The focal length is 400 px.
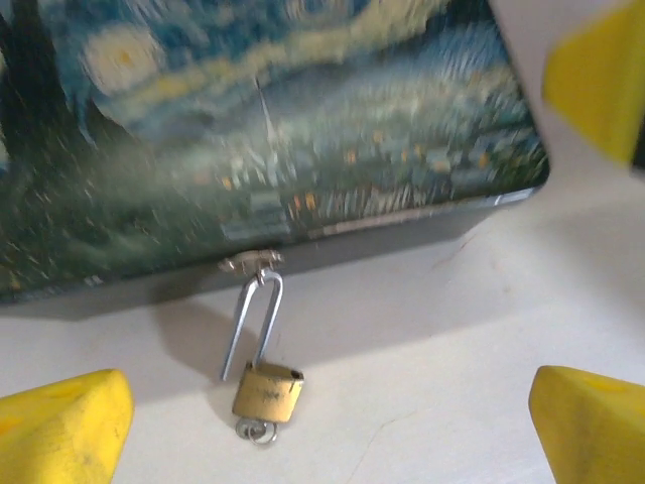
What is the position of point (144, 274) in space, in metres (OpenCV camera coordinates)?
(-0.063, 0.012, 0.139)

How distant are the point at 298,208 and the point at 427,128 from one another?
0.059 metres

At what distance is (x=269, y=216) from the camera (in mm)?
144

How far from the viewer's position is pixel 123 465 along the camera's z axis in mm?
202

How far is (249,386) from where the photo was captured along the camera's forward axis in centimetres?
19.1

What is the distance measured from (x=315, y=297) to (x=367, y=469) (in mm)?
92

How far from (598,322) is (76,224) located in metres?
0.262

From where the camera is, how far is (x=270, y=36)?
16.2 centimetres

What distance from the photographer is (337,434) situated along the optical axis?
207 mm

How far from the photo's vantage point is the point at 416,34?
0.162m

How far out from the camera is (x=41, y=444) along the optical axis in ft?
0.221

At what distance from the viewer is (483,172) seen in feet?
0.488

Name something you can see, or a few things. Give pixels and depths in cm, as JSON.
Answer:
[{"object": "box latch", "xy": [251, 262], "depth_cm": 14.3}]

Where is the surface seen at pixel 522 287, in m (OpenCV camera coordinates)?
(0.114, 0.027, 0.225)

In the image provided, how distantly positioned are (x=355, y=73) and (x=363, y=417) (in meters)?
0.169

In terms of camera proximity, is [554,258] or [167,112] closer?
[167,112]

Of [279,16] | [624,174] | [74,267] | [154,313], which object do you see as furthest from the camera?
[624,174]

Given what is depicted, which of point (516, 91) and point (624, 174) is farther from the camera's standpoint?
point (624, 174)
